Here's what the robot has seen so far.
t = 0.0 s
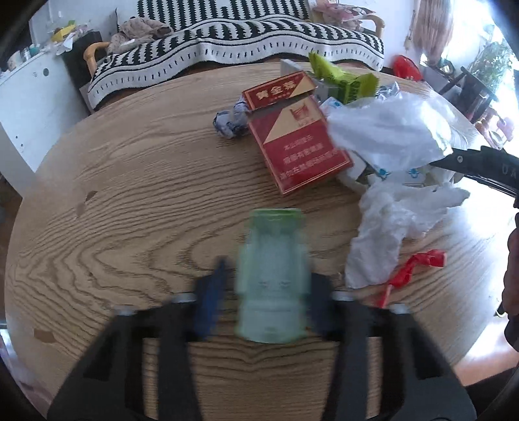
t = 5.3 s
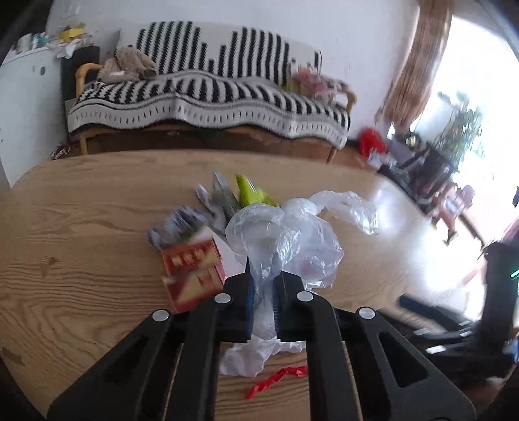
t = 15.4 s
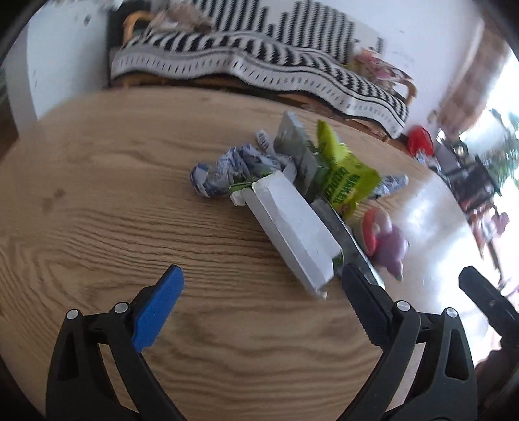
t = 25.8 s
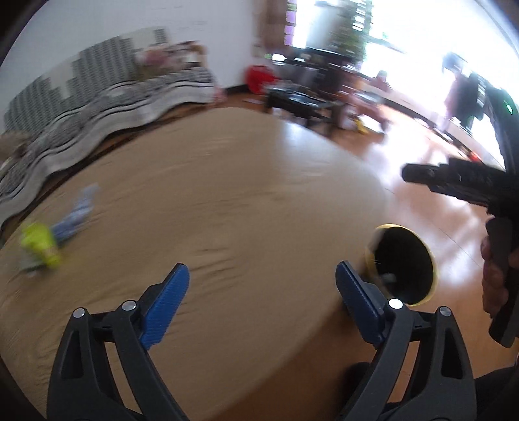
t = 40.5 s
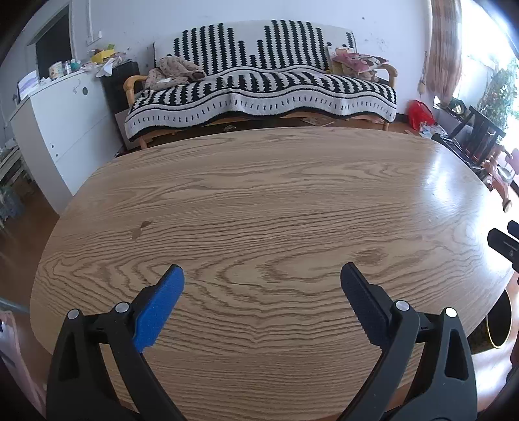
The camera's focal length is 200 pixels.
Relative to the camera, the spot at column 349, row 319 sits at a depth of 6.6 inches.
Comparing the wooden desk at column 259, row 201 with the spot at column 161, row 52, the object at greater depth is the spot at column 161, row 52.
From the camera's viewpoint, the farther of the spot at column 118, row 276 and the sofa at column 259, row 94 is the sofa at column 259, row 94.
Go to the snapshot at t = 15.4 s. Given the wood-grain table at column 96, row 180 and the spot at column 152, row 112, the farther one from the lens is the spot at column 152, row 112.
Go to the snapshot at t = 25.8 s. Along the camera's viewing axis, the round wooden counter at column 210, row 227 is 9.5 inches out.
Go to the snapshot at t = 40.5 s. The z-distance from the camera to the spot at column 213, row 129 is 44.0 inches.
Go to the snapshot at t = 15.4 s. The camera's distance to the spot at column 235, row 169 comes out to 7.0 inches.
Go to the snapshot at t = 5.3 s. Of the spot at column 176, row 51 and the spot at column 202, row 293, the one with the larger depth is the spot at column 176, row 51.
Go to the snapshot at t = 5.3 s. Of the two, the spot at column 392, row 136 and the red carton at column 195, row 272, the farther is the spot at column 392, row 136.
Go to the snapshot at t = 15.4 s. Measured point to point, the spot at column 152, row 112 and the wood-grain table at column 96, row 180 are 5.8 inches apart.
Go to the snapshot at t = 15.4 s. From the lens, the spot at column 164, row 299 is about 3.3 inches away.
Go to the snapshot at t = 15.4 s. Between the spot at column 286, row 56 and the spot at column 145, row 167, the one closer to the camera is the spot at column 145, row 167.
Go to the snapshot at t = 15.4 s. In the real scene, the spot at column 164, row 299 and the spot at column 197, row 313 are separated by 2.0 inches, point to point.
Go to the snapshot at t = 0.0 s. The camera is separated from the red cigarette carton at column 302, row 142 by 5.2 inches.
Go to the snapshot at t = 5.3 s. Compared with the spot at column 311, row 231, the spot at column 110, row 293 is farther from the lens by 1.4 inches.
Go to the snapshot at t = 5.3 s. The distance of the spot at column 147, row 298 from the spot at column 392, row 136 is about 118.8 inches.
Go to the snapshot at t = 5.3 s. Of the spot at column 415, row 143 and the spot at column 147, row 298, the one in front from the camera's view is the spot at column 147, row 298.
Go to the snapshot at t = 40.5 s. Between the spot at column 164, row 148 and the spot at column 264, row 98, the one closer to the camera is the spot at column 164, row 148.
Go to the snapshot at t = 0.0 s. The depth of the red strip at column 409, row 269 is 4.5 inches.
